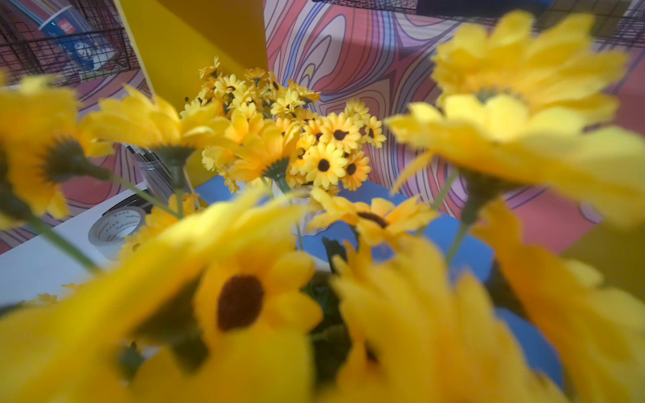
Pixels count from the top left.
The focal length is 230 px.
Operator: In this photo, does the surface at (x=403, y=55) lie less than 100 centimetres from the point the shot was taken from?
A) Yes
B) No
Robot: A) Yes
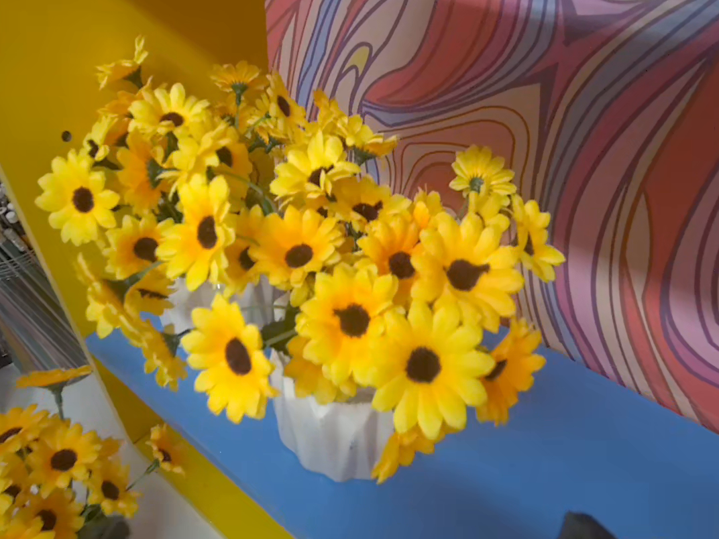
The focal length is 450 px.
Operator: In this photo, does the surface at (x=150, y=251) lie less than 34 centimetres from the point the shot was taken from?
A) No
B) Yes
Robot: B) Yes
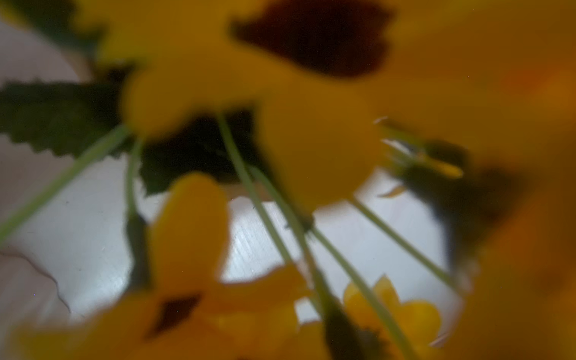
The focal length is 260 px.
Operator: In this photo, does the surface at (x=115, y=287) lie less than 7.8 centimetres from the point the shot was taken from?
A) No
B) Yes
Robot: A) No
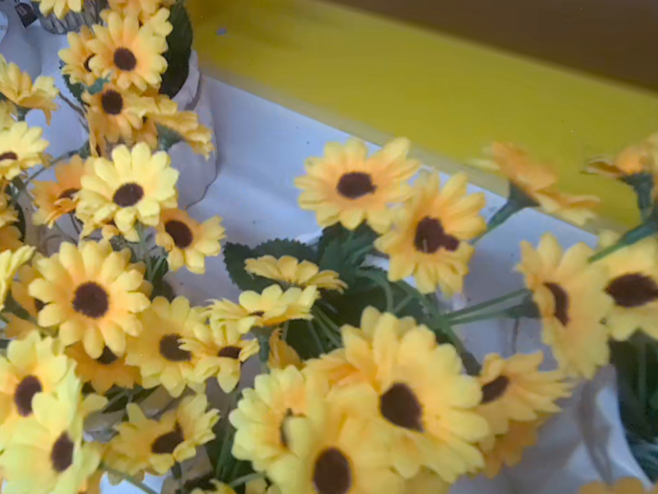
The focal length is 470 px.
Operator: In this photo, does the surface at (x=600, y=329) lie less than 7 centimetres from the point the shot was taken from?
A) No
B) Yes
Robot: A) No
